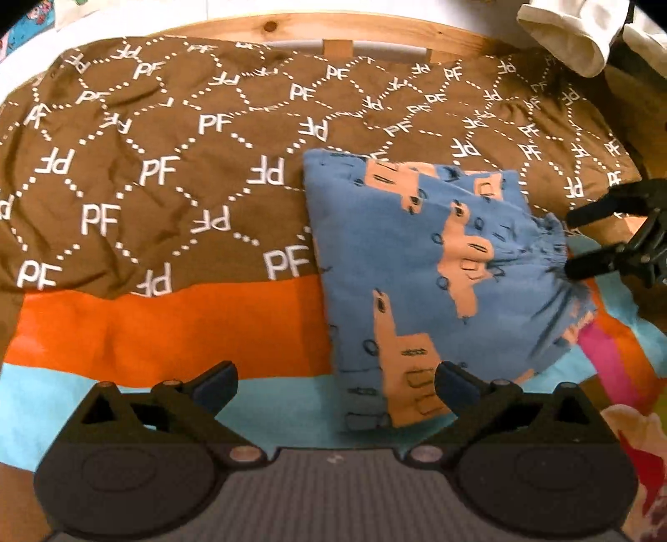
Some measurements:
From where the picture was taken, pixel column 280, row 286 is about 20 cm away.
The camera sees pixel column 270, row 310 at a depth of 19 cm.
When pixel column 578, row 335 and pixel column 444, row 368 are compared by distance to the camera, the closer is pixel column 444, row 368.
In this image, the depth of pixel column 363, row 77 is roughly 36 cm.
The direct distance between pixel column 363, row 77 and pixel column 88, row 369 works out to 45 cm.
